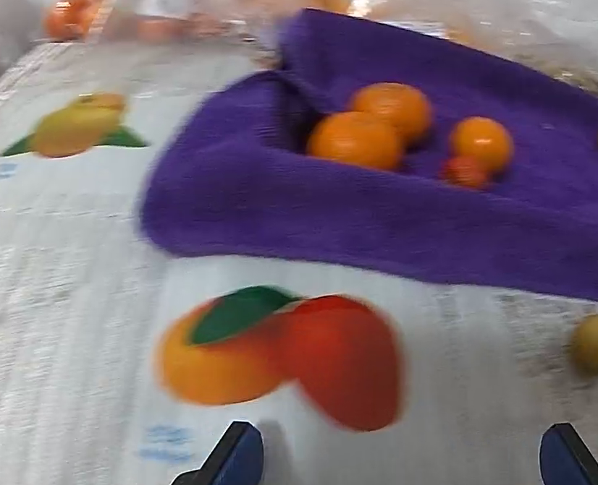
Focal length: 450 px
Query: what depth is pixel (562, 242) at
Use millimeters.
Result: 163 millimeters
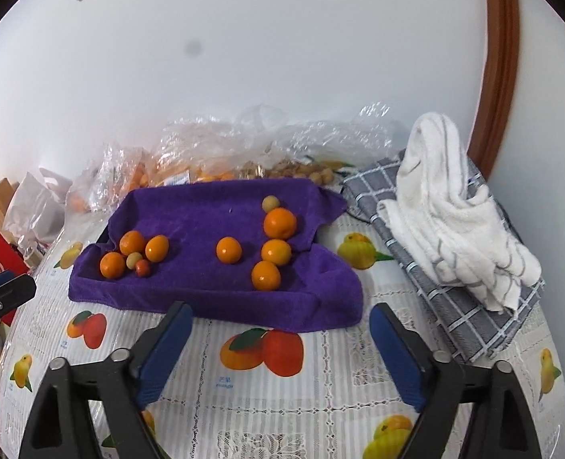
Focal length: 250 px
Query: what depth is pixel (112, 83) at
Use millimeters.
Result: 357 millimeters
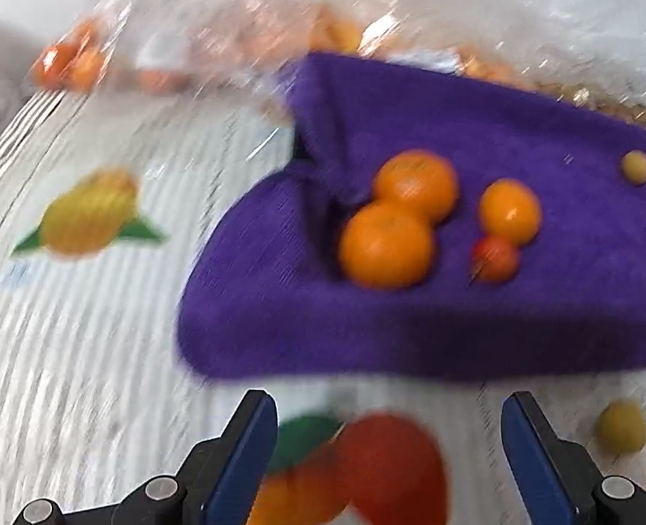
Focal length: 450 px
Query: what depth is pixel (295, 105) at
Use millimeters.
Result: 238 millimeters
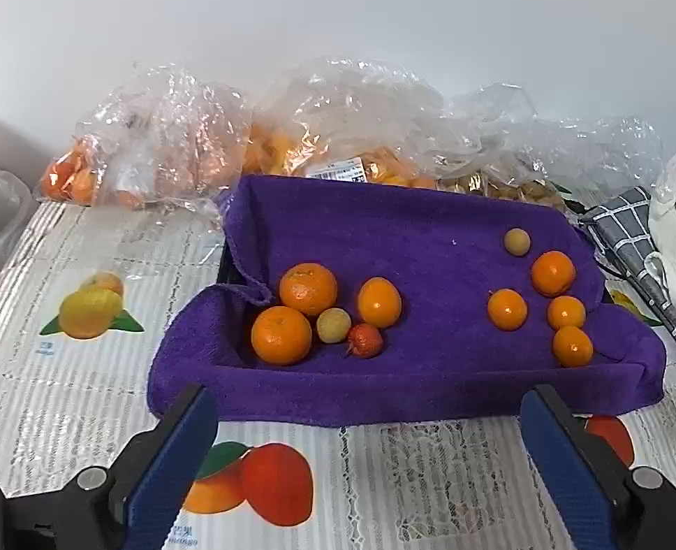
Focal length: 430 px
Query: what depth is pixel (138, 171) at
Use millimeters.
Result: 361 millimeters
